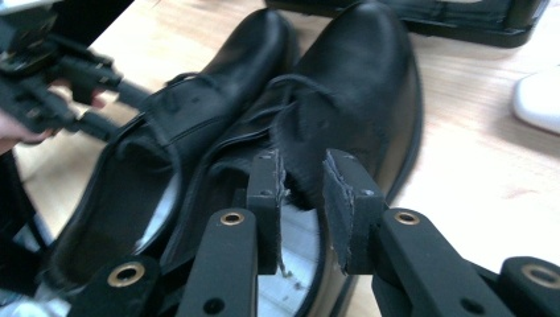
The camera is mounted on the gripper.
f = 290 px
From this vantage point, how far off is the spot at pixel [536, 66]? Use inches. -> 8.0 in
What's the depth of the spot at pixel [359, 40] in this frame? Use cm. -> 18.4 cm
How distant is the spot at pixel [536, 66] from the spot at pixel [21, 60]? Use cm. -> 39.1 cm
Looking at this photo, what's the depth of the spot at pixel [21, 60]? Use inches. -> 9.0 in
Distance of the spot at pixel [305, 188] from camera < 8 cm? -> no
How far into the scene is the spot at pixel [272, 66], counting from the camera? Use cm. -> 24.1 cm
